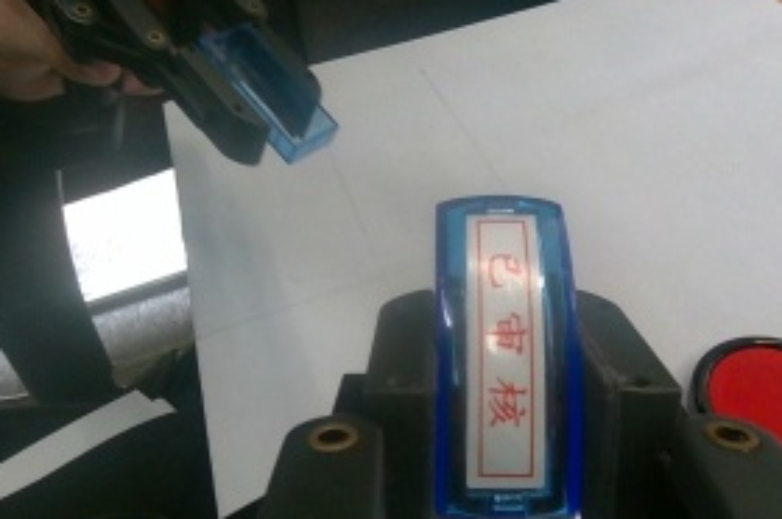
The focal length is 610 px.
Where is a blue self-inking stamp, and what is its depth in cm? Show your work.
Pixel: (509, 344)
Edge pixels: (508, 196), (508, 517)
Apparent size = 517 - 196 = 321 px
Physical size ~ 5.1 cm
Depth = focal length * physical size / apparent size = 610 * 5.1 / 321 = 9.7 cm
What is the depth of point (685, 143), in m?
0.39
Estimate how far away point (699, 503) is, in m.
0.07
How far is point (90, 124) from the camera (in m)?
0.35
